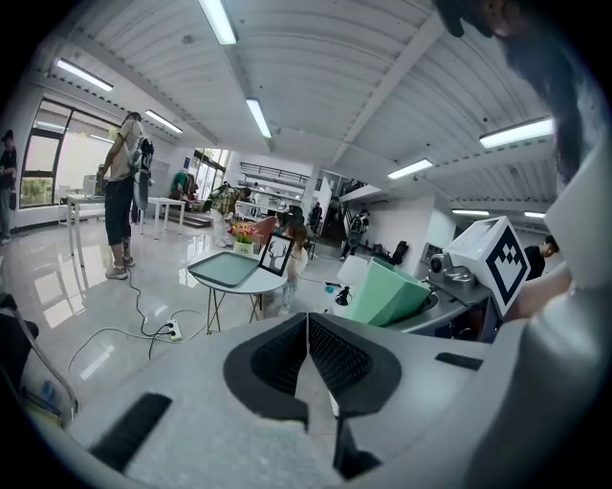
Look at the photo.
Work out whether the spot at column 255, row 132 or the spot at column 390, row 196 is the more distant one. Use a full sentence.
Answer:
As for the spot at column 255, row 132 and the spot at column 390, row 196, the farther away is the spot at column 390, row 196.
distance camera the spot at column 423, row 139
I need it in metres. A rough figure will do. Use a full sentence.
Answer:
The spot at column 423, row 139 has a depth from the camera of 1.8 meters.
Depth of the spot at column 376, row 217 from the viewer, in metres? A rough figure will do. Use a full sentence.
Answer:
The spot at column 376, row 217 has a depth from the camera of 5.8 meters.
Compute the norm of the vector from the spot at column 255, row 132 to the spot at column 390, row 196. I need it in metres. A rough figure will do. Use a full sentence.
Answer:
The estimated distance from the spot at column 390, row 196 to the spot at column 255, row 132 is 5.0 meters.
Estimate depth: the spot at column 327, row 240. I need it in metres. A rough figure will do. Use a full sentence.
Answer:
The spot at column 327, row 240 has a depth from the camera of 5.1 meters.
